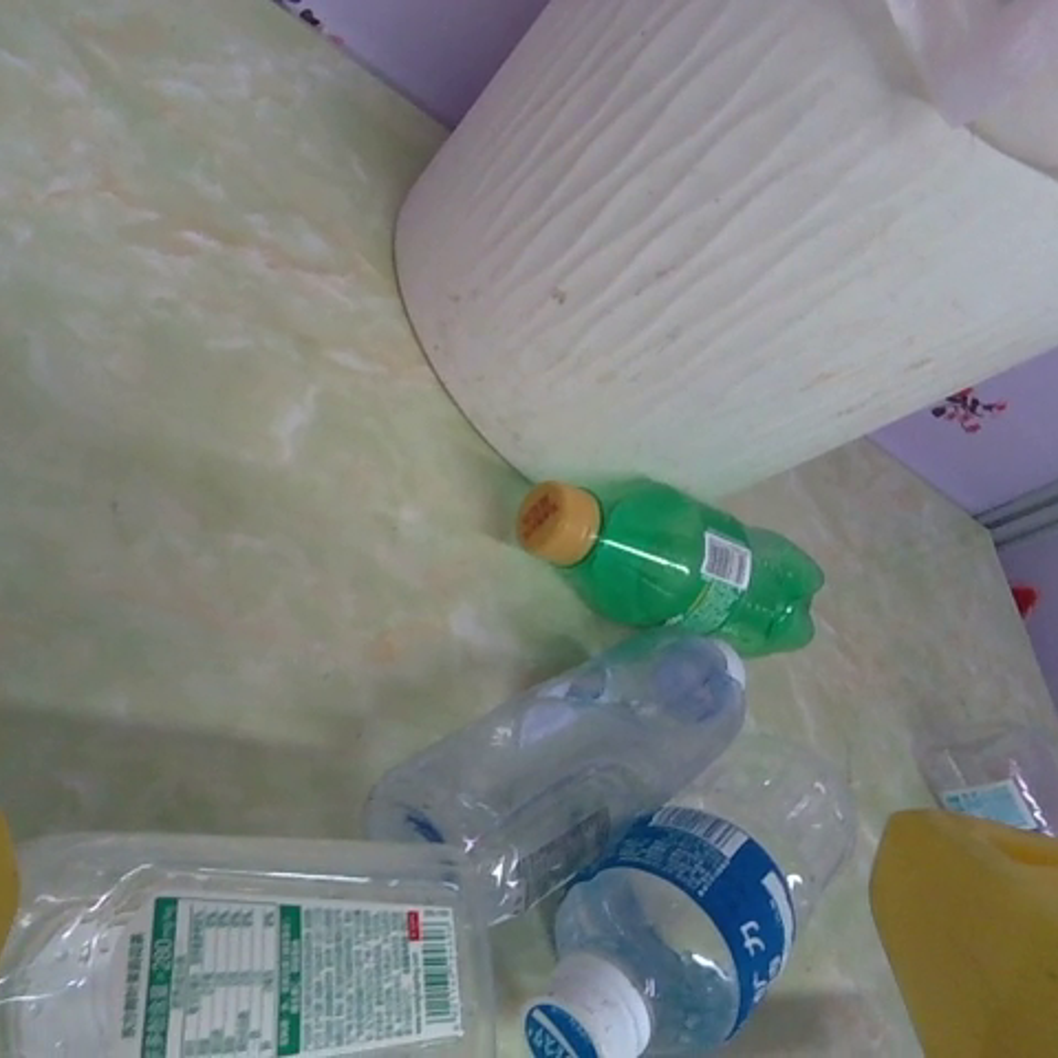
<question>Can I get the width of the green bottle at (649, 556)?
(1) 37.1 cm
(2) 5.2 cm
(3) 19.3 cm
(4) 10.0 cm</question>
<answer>2</answer>
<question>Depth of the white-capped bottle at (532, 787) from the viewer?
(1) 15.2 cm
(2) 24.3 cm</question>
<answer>2</answer>
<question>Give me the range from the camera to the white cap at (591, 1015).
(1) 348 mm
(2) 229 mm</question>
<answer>2</answer>
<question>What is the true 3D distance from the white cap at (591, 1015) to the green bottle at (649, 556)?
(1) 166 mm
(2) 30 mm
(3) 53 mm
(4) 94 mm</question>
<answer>1</answer>
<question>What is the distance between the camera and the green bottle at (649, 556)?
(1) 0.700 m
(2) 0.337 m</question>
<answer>2</answer>
